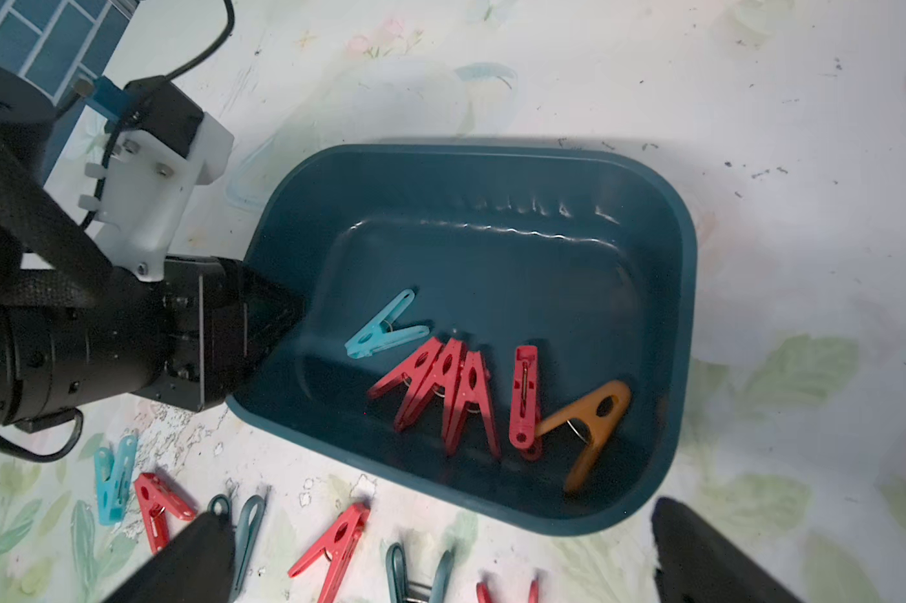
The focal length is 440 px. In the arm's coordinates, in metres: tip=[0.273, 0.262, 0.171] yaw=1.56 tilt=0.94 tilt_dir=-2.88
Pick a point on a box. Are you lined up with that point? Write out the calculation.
Box: at (510, 277)
Going straight down, the gripper lands at: (536, 504)
Error right in the image ≈ -0.004 m
Error up in the image ≈ 0.122 m
Image right, in the arm's axes = (cos(yaw), sin(yaw)) = (cos(1.56), sin(1.56)) = (0.011, 1.000)
Image up, in the arm's axes = (-sin(yaw), cos(yaw)) = (-1.000, 0.011)
Move = error right · image right + error up · image up = -0.004 · (0.011, 1.000) + 0.122 · (-1.000, 0.011) = (-0.122, -0.003) m
Goal = tip + move = (0.273, 0.262) + (-0.122, -0.003) = (0.151, 0.259) m
Distance to move = √((-0.122)² + (-0.003)²) = 0.122 m
Lined up (within 0.02 m)? 0.122 ≥ 0.02, so no
